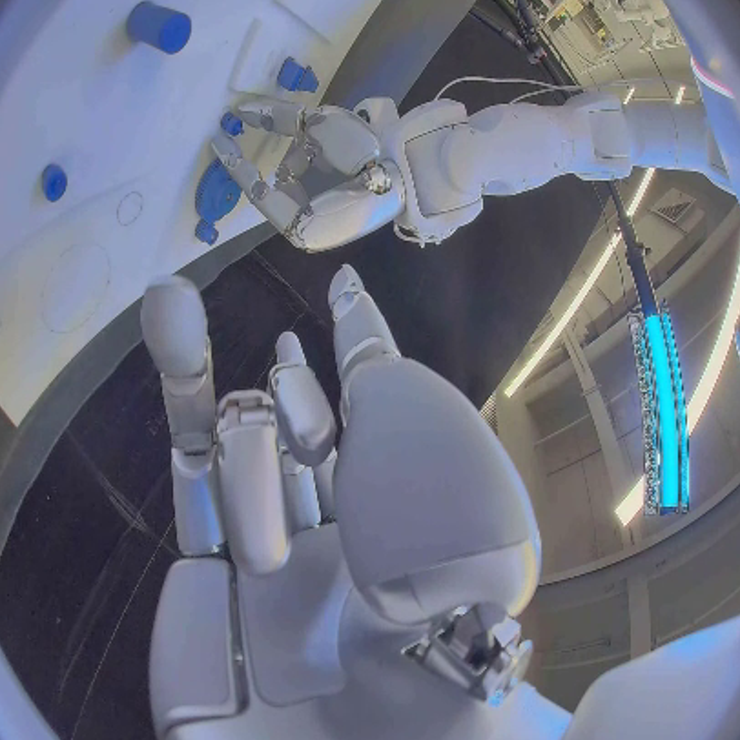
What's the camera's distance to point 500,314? 1033 mm.
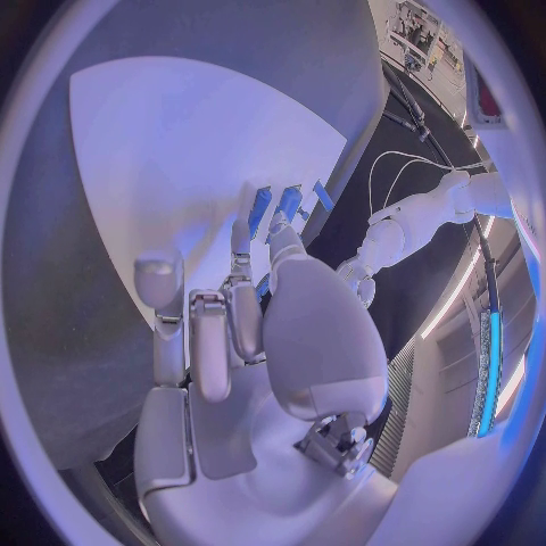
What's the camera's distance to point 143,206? 64 mm.
